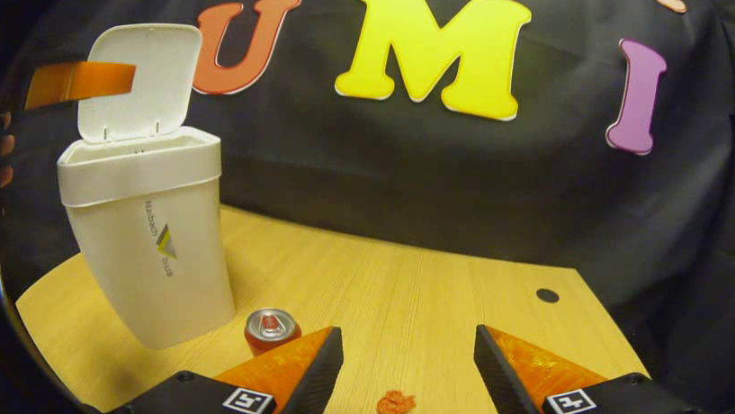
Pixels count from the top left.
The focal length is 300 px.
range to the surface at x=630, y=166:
453 millimeters
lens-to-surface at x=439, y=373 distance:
326 millimeters
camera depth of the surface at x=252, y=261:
534 millimeters
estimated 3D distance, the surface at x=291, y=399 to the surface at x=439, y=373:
329 millimeters
